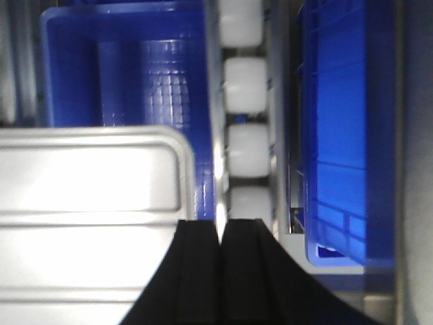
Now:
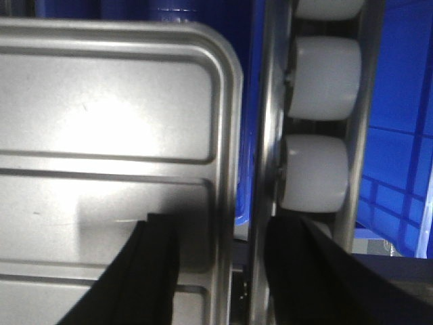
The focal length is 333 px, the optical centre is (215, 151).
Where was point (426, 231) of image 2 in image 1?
hidden
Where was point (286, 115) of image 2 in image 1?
[230, 174]
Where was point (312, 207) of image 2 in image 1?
hidden
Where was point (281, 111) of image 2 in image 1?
[226, 171]
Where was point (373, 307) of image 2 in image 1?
on the gripper
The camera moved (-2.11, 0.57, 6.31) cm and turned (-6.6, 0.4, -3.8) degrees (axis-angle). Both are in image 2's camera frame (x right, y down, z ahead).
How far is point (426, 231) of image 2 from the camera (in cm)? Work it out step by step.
Same point in image 1: hidden, so can't triangulate
Depth by eye ≈ 33.5 cm
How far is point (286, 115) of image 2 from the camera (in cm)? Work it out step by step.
Same point in image 1: (230, 174)
Lens distortion: small
Corrected for the turn = (230, 174) rotated by (6.6, -0.4, 3.8) degrees = (227, 136)
Parallax in x = 227 − 286 = -59 px
Pixels from centre = 227 − 215 = 12 px
Depth = (focal length × move right − pixels from centre × move ahead) / parallax = (333 × (-2.11) − 12 × 6.31) / (-59) = (-702.63 − 75.72) / (-59) = -778.35 / (-59) = 13.2 cm
